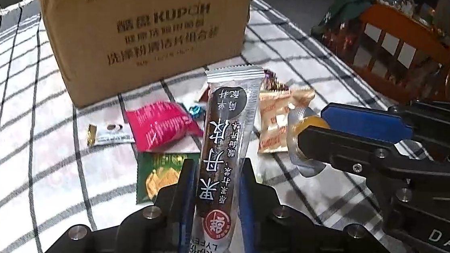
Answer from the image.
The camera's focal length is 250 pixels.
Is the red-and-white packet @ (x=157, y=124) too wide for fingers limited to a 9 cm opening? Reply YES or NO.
NO
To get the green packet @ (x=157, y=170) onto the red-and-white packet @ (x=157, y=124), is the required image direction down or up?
Up
